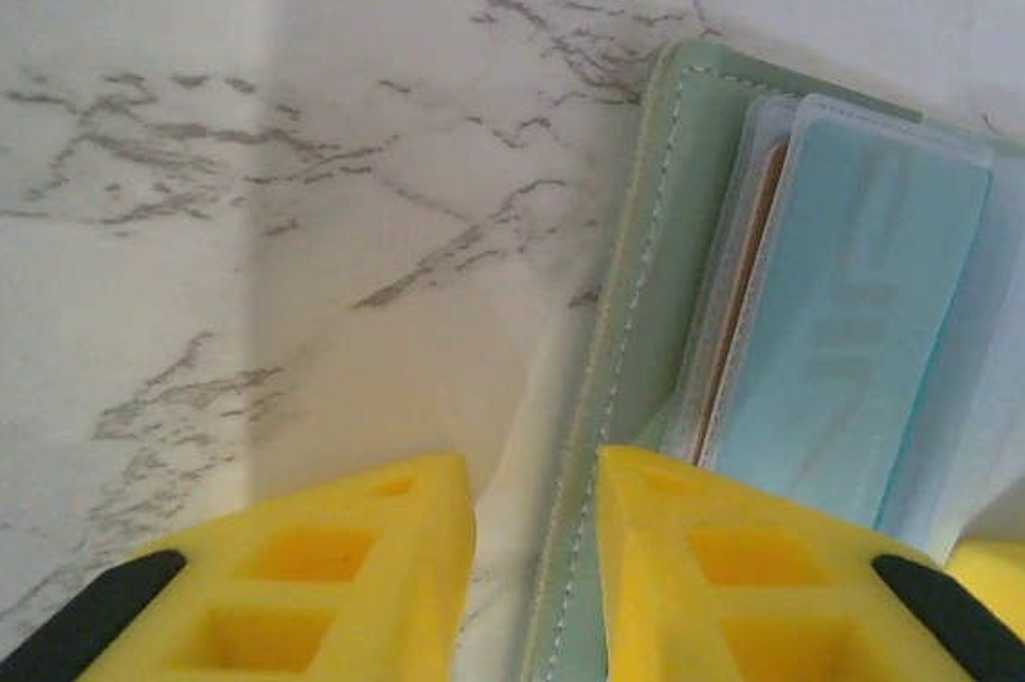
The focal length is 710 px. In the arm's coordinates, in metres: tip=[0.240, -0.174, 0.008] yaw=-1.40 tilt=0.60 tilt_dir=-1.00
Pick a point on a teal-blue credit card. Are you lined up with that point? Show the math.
Teal-blue credit card: pixel (849, 347)
Where the gripper would land if lowered straight down: (523, 478)
Offset right in the image ≈ 0.049 m
Offset up in the image ≈ 0.013 m
Image right, in the arm's axes = (cos(yaw), sin(yaw)) = (cos(-1.40), sin(-1.40)) = (0.170, -0.985)
Image up, in the arm's axes = (-sin(yaw), cos(yaw)) = (0.985, 0.170)
Move = offset right * image right + offset up * image up = 0.049 * (0.170, -0.985) + 0.013 * (0.985, 0.170) = (0.021, -0.046) m
New position = tip + move = (0.240, -0.174) + (0.021, -0.046) = (0.261, -0.220) m
Distance to move = sqrt(0.021^2 + (-0.046)^2) = 0.051 m
Lined up (within 0.02 m)? 0.051 >= 0.02, so no
